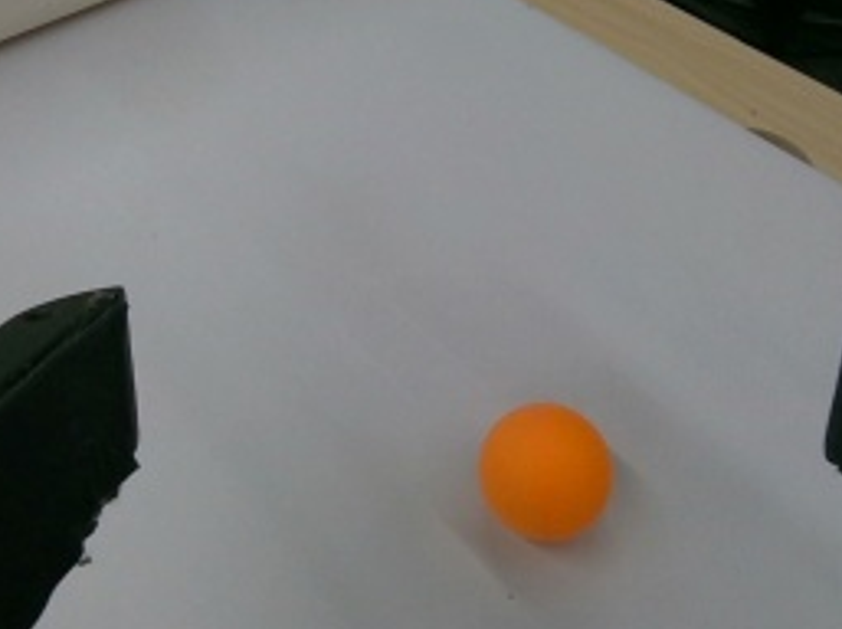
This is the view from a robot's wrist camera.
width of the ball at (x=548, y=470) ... 3.8 cm
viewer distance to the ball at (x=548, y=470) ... 19.4 cm
